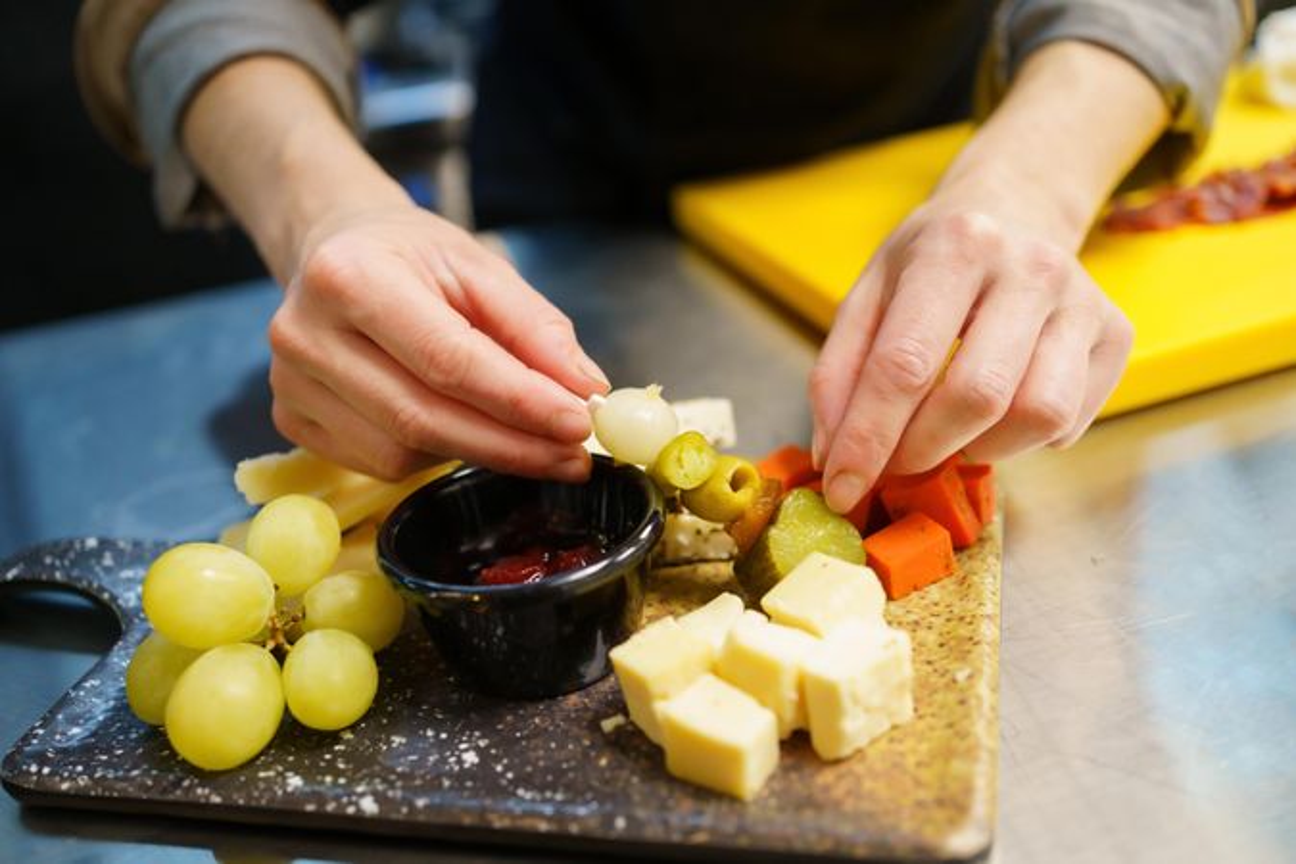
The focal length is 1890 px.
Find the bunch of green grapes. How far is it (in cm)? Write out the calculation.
Pixel: (254, 630)
Endpoints: (141, 719), (375, 573)
Span in the image = sqrt((375 - 141)^2 + (719 - 573)^2) = 276 px
Actual span ≈ 6.5 cm
Depth = focal length * actual span / span in the image = 1890 * 6.5 / 276 = 44.5 cm
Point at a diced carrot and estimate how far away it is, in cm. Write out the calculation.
Pixel: (934, 502)
Endpoints: (886, 479), (980, 523)
Span in the image = sqrt((980 - 886)^2 + (523 - 479)^2) = 104 px
Actual span ≈ 2.7 cm
Depth = focal length * actual span / span in the image = 1890 * 2.7 / 104 = 49.1 cm
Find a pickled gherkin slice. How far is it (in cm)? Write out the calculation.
Pixel: (797, 542)
Endpoints: (738, 575), (843, 517)
Span in the image = sqrt((843 - 738)^2 + (575 - 517)^2) = 120 px
Actual span ≈ 3.0 cm
Depth = focal length * actual span / span in the image = 1890 * 3.0 / 120 = 47.2 cm
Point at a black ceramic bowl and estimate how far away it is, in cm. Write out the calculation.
Pixel: (532, 611)
Endpoints: (392, 578), (646, 569)
Span in the image = sqrt((646 - 392)^2 + (578 - 569)^2) = 254 px
Actual span ≈ 6.1 cm
Depth = focal length * actual span / span in the image = 1890 * 6.1 / 254 = 45.4 cm
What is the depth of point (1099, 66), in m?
0.609
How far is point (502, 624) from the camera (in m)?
0.440
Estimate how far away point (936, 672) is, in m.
0.441
